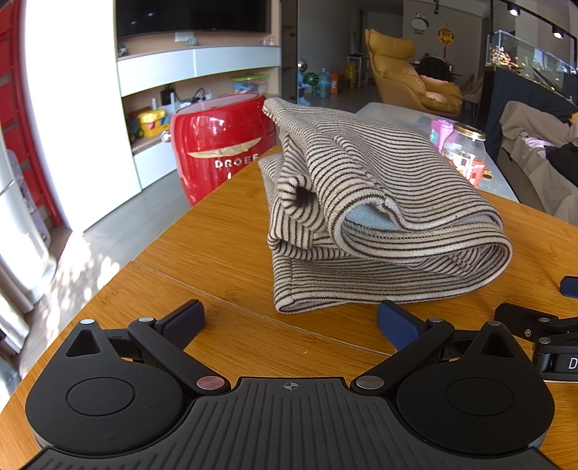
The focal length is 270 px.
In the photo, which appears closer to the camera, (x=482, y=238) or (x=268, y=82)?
(x=482, y=238)

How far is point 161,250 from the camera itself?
0.199 meters

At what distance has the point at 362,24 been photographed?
463.7 centimetres

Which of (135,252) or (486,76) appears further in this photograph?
(486,76)

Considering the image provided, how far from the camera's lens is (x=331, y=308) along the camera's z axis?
15.8 cm

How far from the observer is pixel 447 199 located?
0.142 meters

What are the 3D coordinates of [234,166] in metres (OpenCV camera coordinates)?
(-0.115, -0.151, 0.543)

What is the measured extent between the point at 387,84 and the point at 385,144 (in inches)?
86.29

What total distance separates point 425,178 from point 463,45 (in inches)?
233.76

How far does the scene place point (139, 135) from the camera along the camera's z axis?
1334 mm

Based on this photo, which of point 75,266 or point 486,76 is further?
point 486,76

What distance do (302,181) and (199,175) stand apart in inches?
19.02

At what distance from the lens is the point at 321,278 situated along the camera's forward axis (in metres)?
0.159

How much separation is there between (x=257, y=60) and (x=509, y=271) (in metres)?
2.352

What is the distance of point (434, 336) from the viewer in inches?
3.03

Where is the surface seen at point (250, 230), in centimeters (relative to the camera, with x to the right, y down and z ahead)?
(-3.2, -0.7, 21.9)

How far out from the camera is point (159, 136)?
1347mm

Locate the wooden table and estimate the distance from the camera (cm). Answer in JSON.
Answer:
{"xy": [202, 253], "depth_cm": 19.7}

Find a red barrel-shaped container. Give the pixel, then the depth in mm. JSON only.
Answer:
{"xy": [220, 144], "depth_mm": 512}
